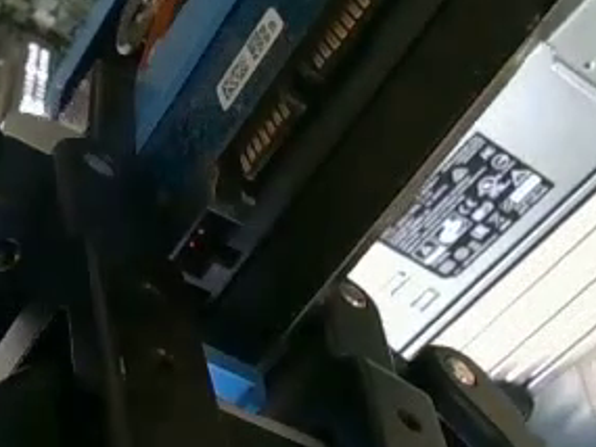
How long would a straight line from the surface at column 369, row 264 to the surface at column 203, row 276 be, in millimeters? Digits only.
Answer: 272
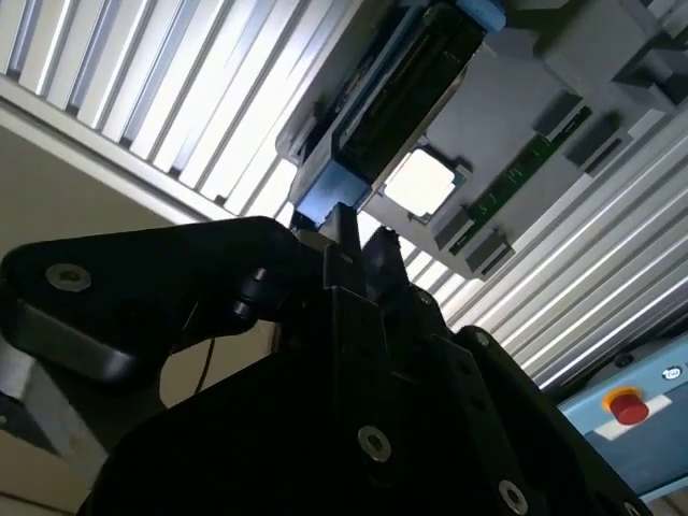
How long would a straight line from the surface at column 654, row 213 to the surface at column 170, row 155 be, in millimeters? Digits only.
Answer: 387
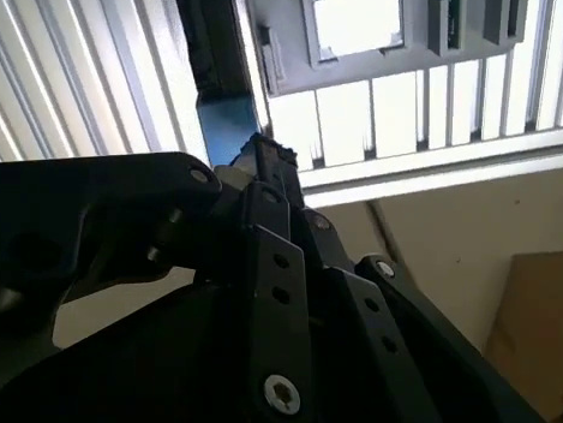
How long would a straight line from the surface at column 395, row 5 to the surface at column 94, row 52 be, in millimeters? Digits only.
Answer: 194
